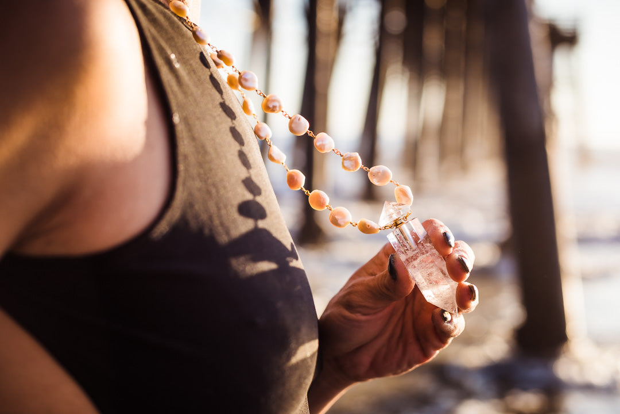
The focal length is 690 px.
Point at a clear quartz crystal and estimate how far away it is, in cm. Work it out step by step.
Position in the image: (419, 257)
Endpoints: (386, 201), (454, 313)
Size in the image = √((454 - 386)² + (313 - 201)²) = 131 px
True size ≈ 6.5 cm
Depth = focal length · true size / size in the image = 690 · 6.5 / 131 = 34.2 cm
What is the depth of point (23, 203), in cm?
24.4
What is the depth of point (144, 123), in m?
0.269
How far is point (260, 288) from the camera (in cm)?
29.5
